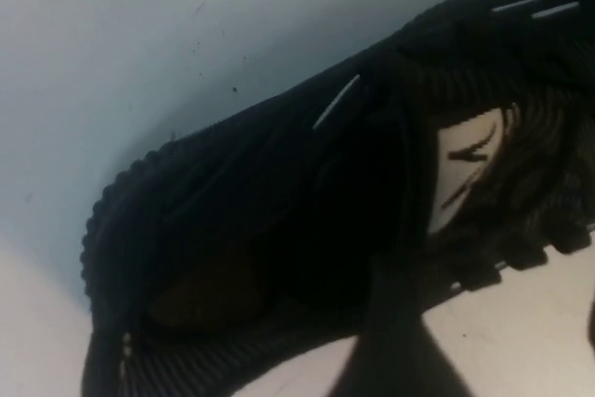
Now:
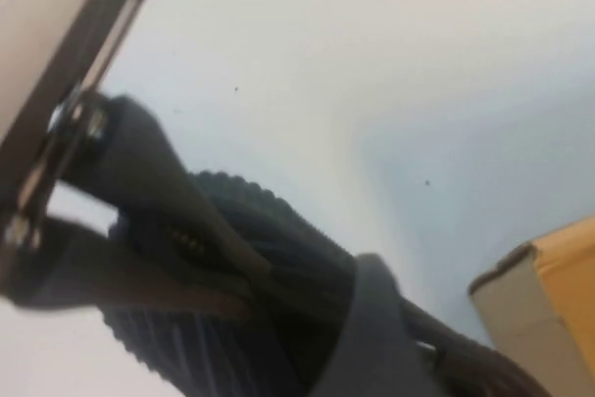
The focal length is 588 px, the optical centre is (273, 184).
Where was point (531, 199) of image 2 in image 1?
out of view
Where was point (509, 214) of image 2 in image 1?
out of view
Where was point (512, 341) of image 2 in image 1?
out of view
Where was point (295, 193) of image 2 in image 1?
out of view
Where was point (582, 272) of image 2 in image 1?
out of view
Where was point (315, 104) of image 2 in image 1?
out of view
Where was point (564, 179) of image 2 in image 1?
out of view
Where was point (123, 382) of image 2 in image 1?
out of view
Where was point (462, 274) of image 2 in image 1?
out of view
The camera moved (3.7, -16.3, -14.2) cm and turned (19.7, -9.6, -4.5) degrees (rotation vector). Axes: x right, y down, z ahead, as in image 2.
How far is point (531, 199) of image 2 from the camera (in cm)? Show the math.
In image 1: out of view, so can't triangulate
Depth by eye: about 44.0 cm
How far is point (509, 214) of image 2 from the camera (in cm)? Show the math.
In image 1: out of view, so can't triangulate
Depth by eye: about 43.7 cm
